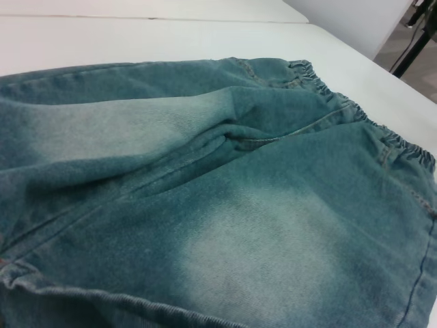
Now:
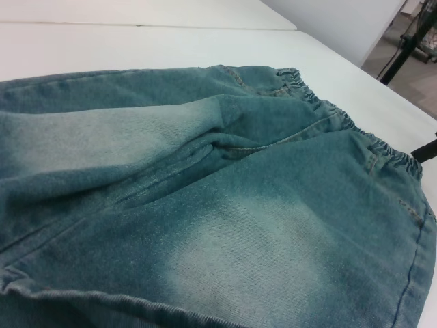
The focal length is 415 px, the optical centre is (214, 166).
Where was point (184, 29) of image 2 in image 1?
[195, 22]
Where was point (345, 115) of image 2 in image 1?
[358, 108]
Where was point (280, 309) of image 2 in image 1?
[293, 298]
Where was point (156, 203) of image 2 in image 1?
[170, 192]
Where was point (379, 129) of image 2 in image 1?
[391, 120]
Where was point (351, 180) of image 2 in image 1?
[364, 172]
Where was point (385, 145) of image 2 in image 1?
[398, 137]
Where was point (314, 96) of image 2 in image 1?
[326, 88]
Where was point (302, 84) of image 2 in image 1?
[314, 76]
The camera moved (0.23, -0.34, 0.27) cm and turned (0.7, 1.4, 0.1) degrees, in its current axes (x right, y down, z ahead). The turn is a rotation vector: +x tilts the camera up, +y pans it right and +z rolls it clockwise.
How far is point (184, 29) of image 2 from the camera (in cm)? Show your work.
Match in image 1: (195, 22)
Lens distortion: small
Without the rotation = (195, 22) rotated by (-0.7, -1.4, -0.1) degrees = (185, 27)
Shift in y = 27 - 29 = -2 px, too small to triangulate
Estimated depth ≈ 61.8 cm
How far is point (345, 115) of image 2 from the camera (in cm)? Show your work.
Match in image 1: (358, 108)
Lens distortion: small
Without the rotation = (358, 108) rotated by (-0.7, -1.4, -0.1) degrees = (346, 113)
Shift in y = 113 - 115 = -2 px, too small to triangulate
Estimated depth ≈ 54.4 cm
